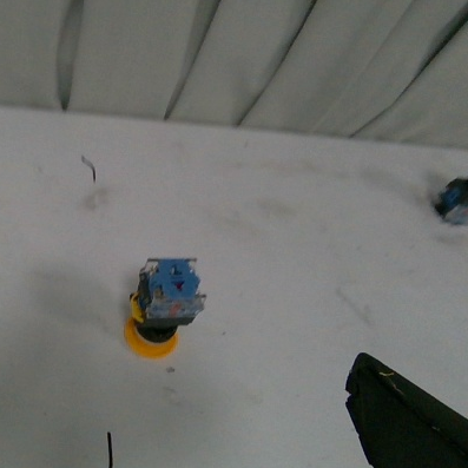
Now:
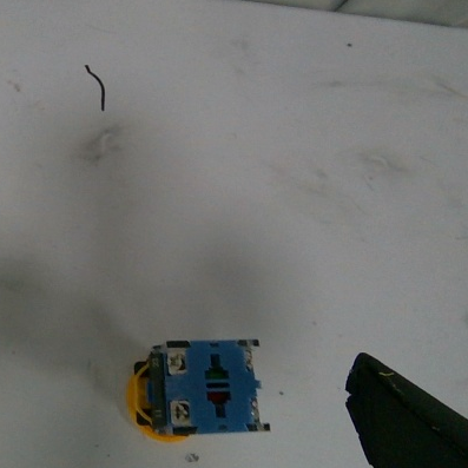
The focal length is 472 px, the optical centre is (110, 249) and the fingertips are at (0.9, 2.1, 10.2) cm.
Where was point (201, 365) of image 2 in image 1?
[167, 269]
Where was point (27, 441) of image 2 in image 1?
[61, 362]
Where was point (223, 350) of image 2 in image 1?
[177, 263]
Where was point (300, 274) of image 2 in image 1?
[228, 266]
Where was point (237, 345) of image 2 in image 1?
[185, 261]
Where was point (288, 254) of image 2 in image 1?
[220, 256]
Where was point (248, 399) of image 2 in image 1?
[193, 284]
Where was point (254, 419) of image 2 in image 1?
[197, 292]
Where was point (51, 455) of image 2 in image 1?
[78, 369]
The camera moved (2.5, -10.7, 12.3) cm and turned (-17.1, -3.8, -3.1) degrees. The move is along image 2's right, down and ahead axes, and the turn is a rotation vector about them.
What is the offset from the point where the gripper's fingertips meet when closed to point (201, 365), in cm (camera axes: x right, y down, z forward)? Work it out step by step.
Same point in image 1: (167, 269)
Lens distortion: small
Without the rotation = (167, 269) rotated by (17.1, 3.8, 3.1) degrees = (204, 129)
Disparity in y = 129 - 365 = -236 px
Pixels from centre = 129 - 249 = -120 px
Depth = (focal length · move down - pixels from centre · move ahead) / disparity = (472 · (-10.7) - (-120) · 12.3) / (-236) = (-5050.4 - (-1476)) / (-236) = -3574.4 / (-236) = 15.1 cm
Right of the camera = (x - centre x) · depth / focal length = (201 - 110) · 15.1 / 472 = 2.9 cm
Down from the camera = (y - centre y) · depth / focal length = (365 - 249) · 15.1 / 472 = 3.7 cm
Offset = (right, down, depth) - fingertips = (2.9, 3.7, 15.1) - (0.9, 2.1, 10.2) = (2.0, 1.6, 4.9) cm
If I closed now, would that point be between the fingertips? no
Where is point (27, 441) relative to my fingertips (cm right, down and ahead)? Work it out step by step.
Same point in image 1: (61, 362)
Lens distortion: small
Without the rotation = (61, 362) rotated by (17.1, 3.8, 3.1) degrees = (91, 217)
Disparity in y = 217 - 441 = -224 px
Pixels from centre = 217 - 249 = -32 px
Depth = (focal length · move down - pixels from centre · move ahead) / disparity = (472 · (-10.7) - (-32) · 12.3) / (-224) = (-5050.4 - (-393.6)) / (-224) = -4656.8 / (-224) = 20.8 cm
Right of the camera = (x - centre x) · depth / focal length = (27 - 110) · 20.8 / 472 = -3.7 cm
Down from the camera = (y - centre y) · depth / focal length = (441 - 249) · 20.8 / 472 = 8.5 cm
Offset = (right, down, depth) - fingertips = (-3.7, 8.5, 20.8) - (0.9, 2.1, 10.2) = (-4.6, 6.4, 10.6) cm
If I closed now, would that point be between the fingertips? no
